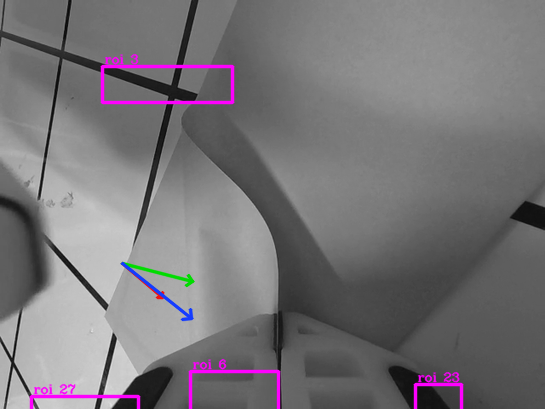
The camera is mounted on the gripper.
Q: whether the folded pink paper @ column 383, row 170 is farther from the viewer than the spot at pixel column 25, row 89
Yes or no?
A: No.
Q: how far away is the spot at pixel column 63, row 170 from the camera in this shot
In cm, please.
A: 17.7
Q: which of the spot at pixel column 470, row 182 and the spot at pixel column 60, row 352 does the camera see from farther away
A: spot at pixel column 60, row 352
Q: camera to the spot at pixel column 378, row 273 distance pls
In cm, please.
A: 8.0
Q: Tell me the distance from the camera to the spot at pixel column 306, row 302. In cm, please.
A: 9.1
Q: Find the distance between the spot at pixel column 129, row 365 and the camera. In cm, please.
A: 14.3
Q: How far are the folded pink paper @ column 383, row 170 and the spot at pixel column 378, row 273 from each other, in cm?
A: 2.5
